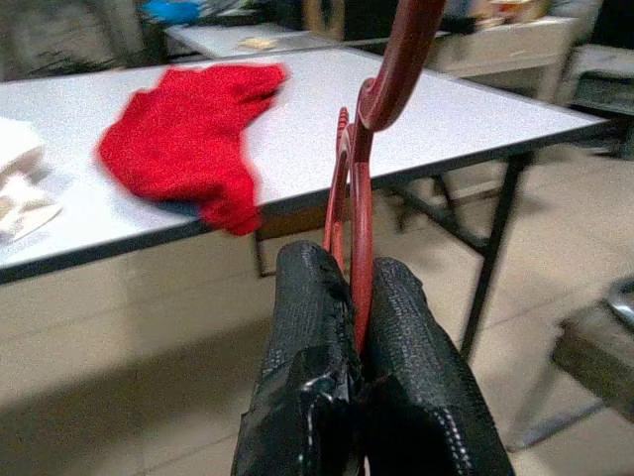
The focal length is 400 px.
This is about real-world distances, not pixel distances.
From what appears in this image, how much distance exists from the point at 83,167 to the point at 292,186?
23.2cm

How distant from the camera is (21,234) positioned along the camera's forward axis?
0.309 metres

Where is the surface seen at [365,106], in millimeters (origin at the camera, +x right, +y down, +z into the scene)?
(8, -23, 73)

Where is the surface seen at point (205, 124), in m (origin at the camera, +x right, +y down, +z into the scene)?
(-0.127, -0.123, 0.447)

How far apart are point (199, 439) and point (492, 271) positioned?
0.697 meters

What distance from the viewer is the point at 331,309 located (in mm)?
67

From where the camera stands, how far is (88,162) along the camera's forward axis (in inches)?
17.16

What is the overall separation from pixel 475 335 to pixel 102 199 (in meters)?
0.693

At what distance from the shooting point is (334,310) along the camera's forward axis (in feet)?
0.219

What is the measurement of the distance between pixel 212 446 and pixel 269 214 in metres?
0.705

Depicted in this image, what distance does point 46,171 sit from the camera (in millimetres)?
416

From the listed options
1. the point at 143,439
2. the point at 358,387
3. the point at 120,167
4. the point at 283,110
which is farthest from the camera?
the point at 143,439

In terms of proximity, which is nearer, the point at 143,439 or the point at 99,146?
the point at 99,146

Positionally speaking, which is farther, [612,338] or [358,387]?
[612,338]

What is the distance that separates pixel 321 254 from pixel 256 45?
1.049 meters

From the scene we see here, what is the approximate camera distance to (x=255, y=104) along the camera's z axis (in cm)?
56.3

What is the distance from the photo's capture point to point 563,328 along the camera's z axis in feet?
2.136

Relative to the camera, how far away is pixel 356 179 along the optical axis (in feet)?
0.283

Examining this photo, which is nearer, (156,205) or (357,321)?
(357,321)

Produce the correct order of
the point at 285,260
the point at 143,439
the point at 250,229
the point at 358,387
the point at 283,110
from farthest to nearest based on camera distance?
the point at 143,439 → the point at 283,110 → the point at 250,229 → the point at 285,260 → the point at 358,387

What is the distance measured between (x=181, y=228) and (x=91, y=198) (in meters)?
0.099

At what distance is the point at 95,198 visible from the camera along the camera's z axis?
36.2 cm

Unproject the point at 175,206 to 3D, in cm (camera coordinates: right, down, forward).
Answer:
(-12.5, -2.5, 34.9)
